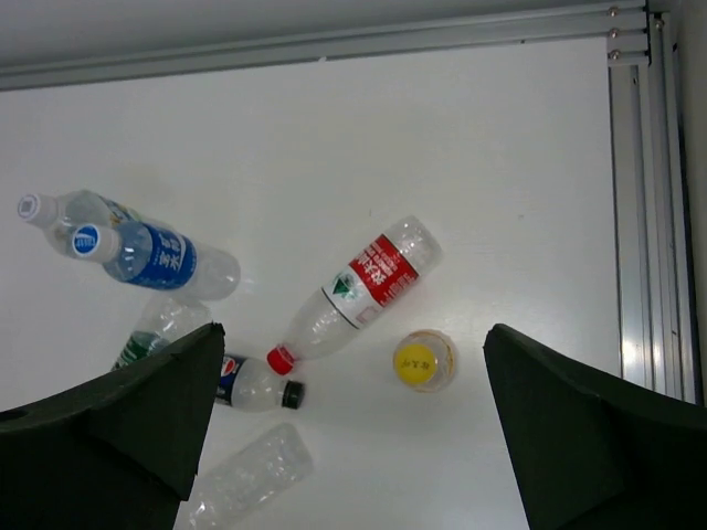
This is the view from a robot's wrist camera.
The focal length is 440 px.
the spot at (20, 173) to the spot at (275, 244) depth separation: 12.3 cm.
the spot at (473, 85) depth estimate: 52.9 cm.
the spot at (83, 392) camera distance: 8.9 cm.
